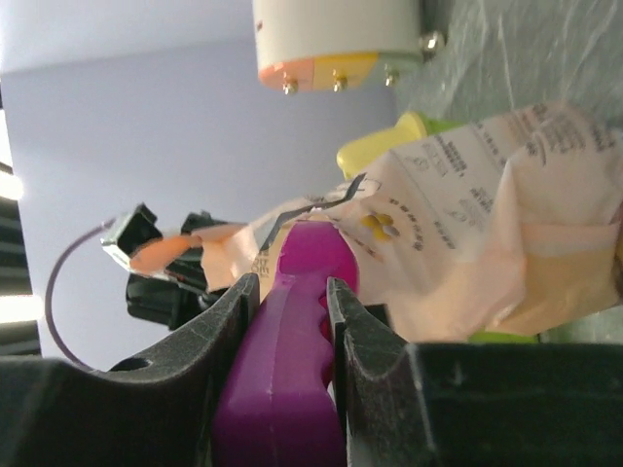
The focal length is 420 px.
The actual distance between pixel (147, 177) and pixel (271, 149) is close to 28.1 centimeters.
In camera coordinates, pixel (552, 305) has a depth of 22.4 centimeters.
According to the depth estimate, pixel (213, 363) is 8.2 centimeters from the camera.
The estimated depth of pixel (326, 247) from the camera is 17.8 centimeters.
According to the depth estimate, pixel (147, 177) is 93.3 centimeters from the camera.
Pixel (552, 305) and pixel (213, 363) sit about 20.6 centimeters from each other.
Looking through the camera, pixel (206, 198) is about 92.7 centimeters away.
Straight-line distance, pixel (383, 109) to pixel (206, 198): 43.3 centimeters.
